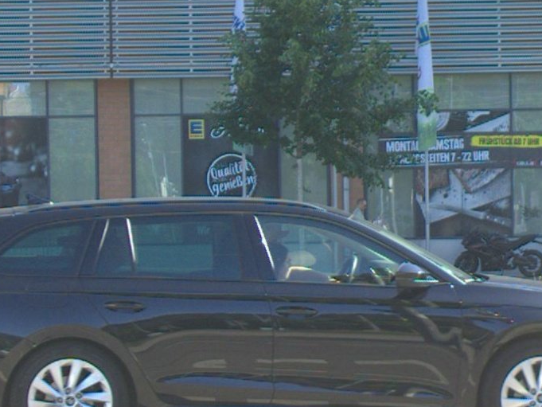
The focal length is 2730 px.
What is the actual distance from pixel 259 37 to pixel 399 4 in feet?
30.6

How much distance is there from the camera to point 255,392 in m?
15.3

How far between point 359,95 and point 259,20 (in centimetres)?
718

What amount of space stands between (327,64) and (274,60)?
1.04 meters

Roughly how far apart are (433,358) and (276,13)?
127ft

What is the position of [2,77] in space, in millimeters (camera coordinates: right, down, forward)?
(-6180, -2880, 62748)

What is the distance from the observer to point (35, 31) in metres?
62.7

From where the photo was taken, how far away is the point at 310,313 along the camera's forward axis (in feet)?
50.2

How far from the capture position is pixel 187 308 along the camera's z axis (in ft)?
50.5

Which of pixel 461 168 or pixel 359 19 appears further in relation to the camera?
pixel 461 168

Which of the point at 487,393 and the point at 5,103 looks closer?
the point at 487,393

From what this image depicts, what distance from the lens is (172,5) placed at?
6261 centimetres

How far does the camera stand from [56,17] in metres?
62.7

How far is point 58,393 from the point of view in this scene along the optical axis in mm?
15320

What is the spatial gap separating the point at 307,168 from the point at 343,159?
85 centimetres

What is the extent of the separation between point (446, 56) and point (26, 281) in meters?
45.7

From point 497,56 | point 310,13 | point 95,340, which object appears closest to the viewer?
point 95,340

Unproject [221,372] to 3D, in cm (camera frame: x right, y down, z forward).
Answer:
(-28, 94, 1533)

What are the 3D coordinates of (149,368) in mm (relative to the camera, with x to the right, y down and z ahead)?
(-682, 914, 15223)

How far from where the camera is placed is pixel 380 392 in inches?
606

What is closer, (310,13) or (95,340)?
(95,340)

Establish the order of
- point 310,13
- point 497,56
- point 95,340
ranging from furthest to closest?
point 497,56, point 310,13, point 95,340

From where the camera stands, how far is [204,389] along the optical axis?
15.3 metres
